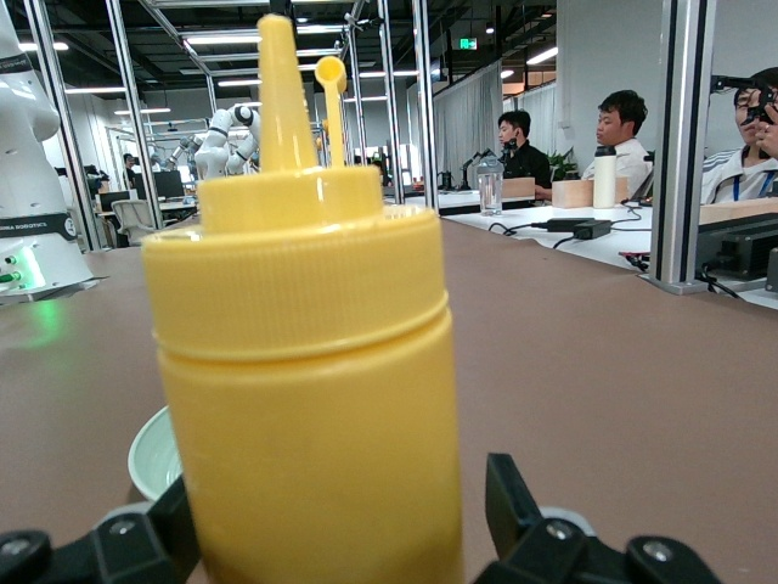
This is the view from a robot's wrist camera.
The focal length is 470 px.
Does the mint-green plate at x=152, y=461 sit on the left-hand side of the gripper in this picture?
Yes.
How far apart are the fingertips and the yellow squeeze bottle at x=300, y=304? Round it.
About 0.10 metres from the yellow squeeze bottle at x=300, y=304.
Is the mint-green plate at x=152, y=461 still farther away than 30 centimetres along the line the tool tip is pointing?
No.
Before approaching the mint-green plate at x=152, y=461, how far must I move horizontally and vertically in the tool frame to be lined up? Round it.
To center the mint-green plate at x=152, y=461 on the tool axis, the gripper moves 0.13 metres to the left and 0.05 metres down.
